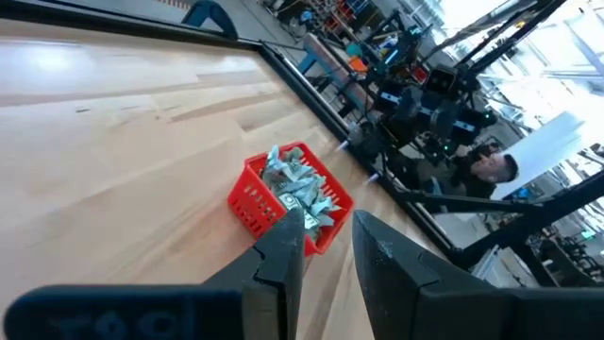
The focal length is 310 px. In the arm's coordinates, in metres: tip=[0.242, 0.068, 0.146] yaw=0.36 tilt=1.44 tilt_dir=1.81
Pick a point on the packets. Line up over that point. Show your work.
Packets: at (300, 190)
Where the gripper would land: below the picture
Error right in the picture ≈ 0.061 m
Error up in the picture ≈ 0.188 m
Picture right, in the arm's axes = (cos(yaw), sin(yaw)) = (cos(0.36), sin(0.36)) = (0.936, 0.352)
Picture up, in the arm's axes = (-sin(yaw), cos(yaw)) = (-0.352, 0.936)
Move = error right × picture right + error up × picture up = 0.061 × (0.936, 0.352) + 0.188 × (-0.352, 0.936) = (-0.009, 0.197) m
Goal = tip + move = (0.242, 0.068) + (-0.009, 0.197) = (0.233, 0.265) m
Distance to move = √((-0.009)² + 0.197²) = 0.197 m
Already lined up (within 0.02 m)? 0.197 ≥ 0.02, so no
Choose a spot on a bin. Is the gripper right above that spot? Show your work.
Bin: at (247, 205)
Where the gripper would land: below the picture
Error right in the picture ≈ 0.022 m
Error up in the picture ≈ 0.161 m
Picture right, in the arm's axes = (cos(yaw), sin(yaw)) = (cos(0.36), sin(0.36)) = (0.936, 0.352)
Picture up, in the arm's axes = (-sin(yaw), cos(yaw)) = (-0.352, 0.936)
Move = error right × picture right + error up × picture up = 0.022 × (0.936, 0.352) + 0.161 × (-0.352, 0.936) = (-0.036, 0.158) m
Goal = tip + move = (0.242, 0.068) + (-0.036, 0.158) = (0.206, 0.226) m
Distance to move = √((-0.036)² + 0.158²) = 0.162 m
Lined up (within 0.02 m)? 0.162 ≥ 0.02, so no
